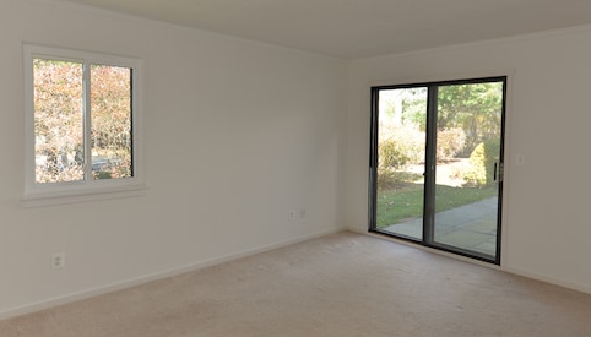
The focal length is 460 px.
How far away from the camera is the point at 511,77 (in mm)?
4317

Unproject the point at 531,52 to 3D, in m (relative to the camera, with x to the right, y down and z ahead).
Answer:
(2.19, -1.08, 4.17)

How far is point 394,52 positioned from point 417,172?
1.41 metres

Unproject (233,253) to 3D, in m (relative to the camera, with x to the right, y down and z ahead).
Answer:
(-0.64, 0.89, 4.80)

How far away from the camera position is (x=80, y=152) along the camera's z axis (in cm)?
376

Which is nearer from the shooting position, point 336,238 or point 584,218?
point 584,218

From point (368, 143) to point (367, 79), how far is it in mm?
815

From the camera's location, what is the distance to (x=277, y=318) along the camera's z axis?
3.37 m

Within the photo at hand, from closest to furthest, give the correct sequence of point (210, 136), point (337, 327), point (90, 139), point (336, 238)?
point (337, 327) < point (90, 139) < point (210, 136) < point (336, 238)

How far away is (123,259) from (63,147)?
1056mm

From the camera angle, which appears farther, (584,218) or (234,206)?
(234,206)

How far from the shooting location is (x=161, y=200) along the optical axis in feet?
13.8

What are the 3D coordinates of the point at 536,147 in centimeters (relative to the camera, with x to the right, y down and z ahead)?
(225, -19, 418)

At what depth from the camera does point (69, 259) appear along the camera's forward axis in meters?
3.69

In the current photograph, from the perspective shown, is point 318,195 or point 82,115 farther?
point 318,195

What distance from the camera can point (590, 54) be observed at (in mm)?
3796

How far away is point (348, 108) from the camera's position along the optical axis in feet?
19.7

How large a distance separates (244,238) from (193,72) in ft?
5.84

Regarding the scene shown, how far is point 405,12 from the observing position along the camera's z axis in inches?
139

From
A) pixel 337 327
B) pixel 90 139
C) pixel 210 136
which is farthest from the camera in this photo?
pixel 210 136

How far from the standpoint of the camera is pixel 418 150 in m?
5.29

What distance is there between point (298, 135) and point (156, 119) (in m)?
1.80

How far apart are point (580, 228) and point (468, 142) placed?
4.44ft
